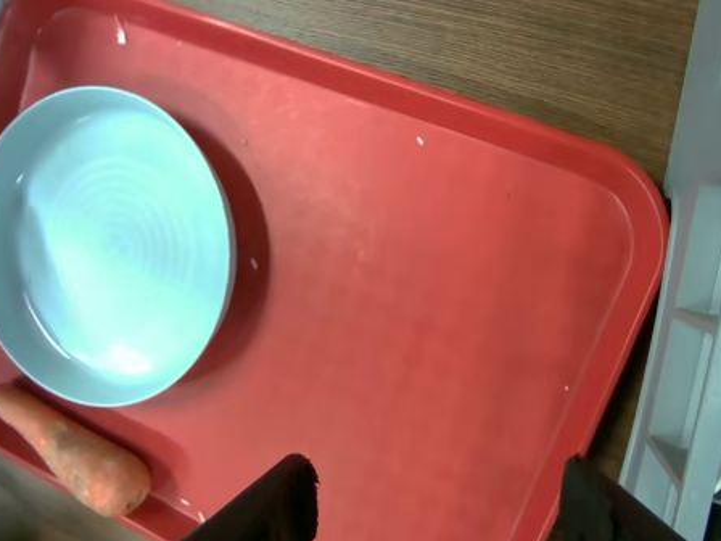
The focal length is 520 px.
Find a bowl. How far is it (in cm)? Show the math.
Pixel: (103, 227)
Edge pixels: (102, 87), (102, 406)
Apparent size = 406 - 87 = 319 px
Physical size ≈ 18.6 cm
Depth = focal length * physical size / apparent size = 520 * 18.6 / 319 = 30.3 cm
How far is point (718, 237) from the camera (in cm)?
18.2
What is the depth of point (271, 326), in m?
0.302
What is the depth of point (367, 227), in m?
0.286
